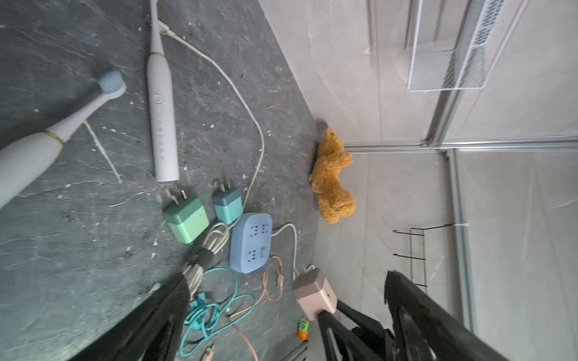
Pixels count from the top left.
Along the viewing direction, how far away is the point at column 113, row 33 in metres? Just the number.
0.203
the point at column 362, row 308 or the pink adapter at pixel column 314, row 292 nearer to camera
pink adapter at pixel column 314, row 292
Measure the pink adapter at pixel column 314, row 292 to the point at column 338, row 224, straight line. Report lengths in metres. Just the number.
0.635
Give the depth of the point at column 125, row 135 relative to the camera. Report lengths in metres. Just the number.
0.215
Given 0.09 m, is the point at column 59, row 33 nearer the camera than that?
nope
From this vantage point, how far off is the point at column 347, row 69 in metres? Just the number.
0.567
